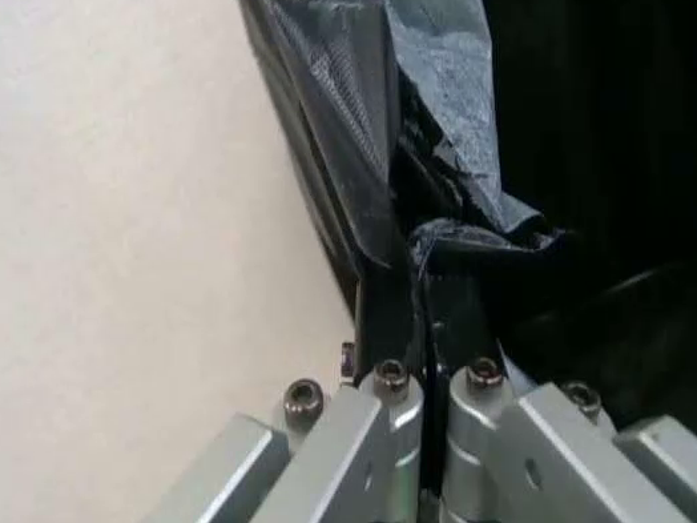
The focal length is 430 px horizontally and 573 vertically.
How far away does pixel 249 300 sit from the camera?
259 mm

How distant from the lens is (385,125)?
0.116 metres

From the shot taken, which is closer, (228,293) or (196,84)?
(196,84)

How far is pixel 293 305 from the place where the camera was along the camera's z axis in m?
0.263

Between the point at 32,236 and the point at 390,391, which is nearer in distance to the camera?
the point at 390,391

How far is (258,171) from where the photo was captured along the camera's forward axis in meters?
0.226

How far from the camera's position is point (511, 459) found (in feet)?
0.273

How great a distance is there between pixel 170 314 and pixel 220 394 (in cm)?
5.6

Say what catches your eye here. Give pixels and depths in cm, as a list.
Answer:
- garbage bag (414, 141): 12.6 cm

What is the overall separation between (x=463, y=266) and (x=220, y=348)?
0.187 meters

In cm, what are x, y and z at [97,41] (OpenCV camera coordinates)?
(-11.1, -7.3, 19.5)

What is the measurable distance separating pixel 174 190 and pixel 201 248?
0.028 metres

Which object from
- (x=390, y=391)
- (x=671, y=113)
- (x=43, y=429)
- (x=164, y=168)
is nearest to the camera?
(x=390, y=391)

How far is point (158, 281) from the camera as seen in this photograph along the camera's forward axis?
0.249m

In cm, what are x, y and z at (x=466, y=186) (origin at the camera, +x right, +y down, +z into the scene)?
(3.6, -1.7, 12.8)

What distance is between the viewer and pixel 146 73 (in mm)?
202

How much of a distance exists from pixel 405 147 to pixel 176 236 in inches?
6.24

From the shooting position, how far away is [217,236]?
240 millimetres
